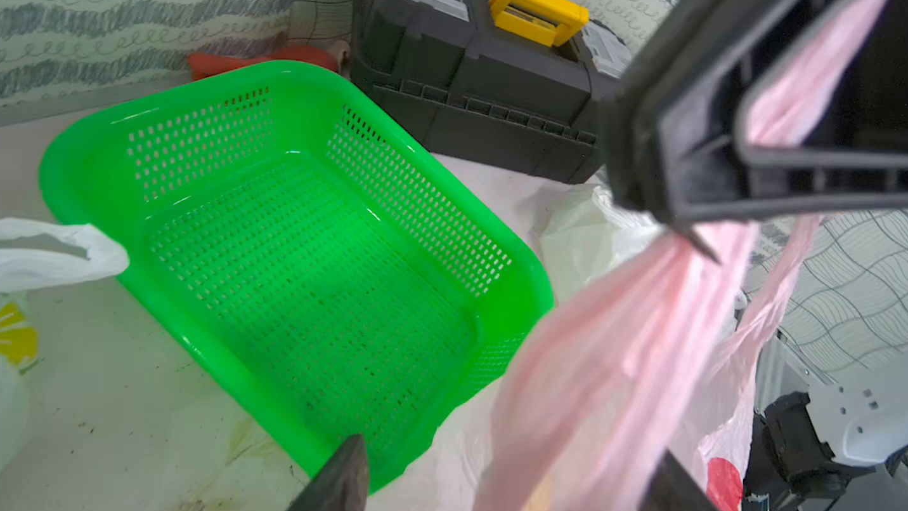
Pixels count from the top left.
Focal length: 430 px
the basket at pixel <184, 95> approach depth from the jaw tips: 30.5 centimeters
gripper line to the bunched handle at pixel <645, 320>, vertical (wrist cam): Up 4.3 centimeters
lateral correction for the bunched handle at pixel <645, 320>: Right
lateral correction for the basket at pixel <184, 95>: Left 26.9 centimeters
